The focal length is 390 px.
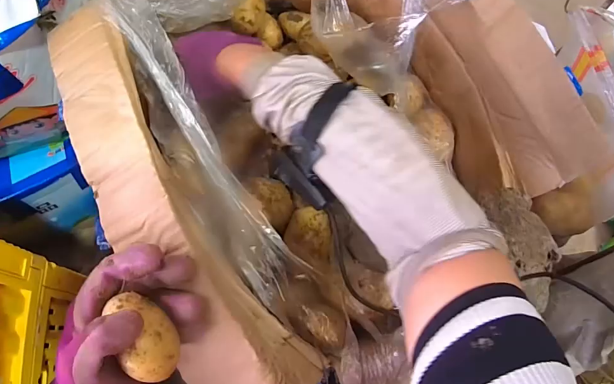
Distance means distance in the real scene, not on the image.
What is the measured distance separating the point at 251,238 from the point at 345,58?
0.906 ft

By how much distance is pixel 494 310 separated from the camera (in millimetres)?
190

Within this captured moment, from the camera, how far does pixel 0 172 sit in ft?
1.583

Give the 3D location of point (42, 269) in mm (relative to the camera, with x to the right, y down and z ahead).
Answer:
(-306, 94, 375)

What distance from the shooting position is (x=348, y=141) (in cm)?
29.1

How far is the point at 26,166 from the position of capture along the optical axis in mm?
495

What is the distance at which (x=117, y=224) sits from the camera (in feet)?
0.911

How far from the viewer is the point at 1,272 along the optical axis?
0.289 m

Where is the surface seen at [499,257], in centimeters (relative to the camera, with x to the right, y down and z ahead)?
(13.2, 4.1, 23.8)

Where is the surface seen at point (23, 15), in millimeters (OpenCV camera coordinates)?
(-255, -174, 267)

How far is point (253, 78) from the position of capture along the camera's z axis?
339mm

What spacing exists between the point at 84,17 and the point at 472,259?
0.388 metres

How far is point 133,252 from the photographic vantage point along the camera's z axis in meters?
0.242

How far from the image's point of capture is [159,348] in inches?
9.20
